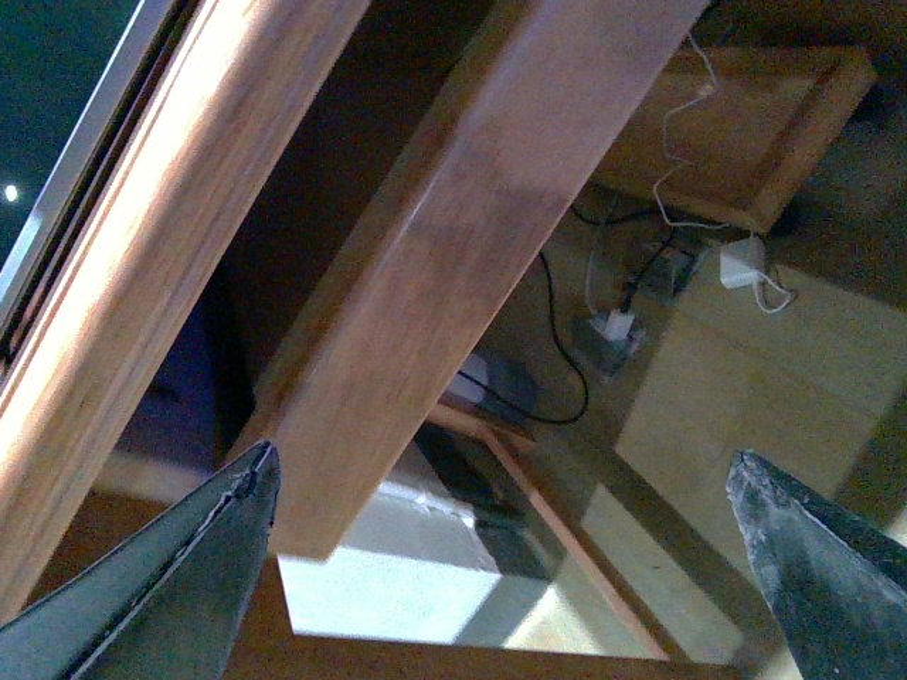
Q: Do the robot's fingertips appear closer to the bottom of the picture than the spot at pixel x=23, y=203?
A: Yes.
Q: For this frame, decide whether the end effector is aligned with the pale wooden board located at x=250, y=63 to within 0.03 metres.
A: No
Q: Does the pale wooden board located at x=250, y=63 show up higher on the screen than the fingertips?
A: Yes.
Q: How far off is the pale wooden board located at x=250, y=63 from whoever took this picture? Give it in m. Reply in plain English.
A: Around 0.119 metres.
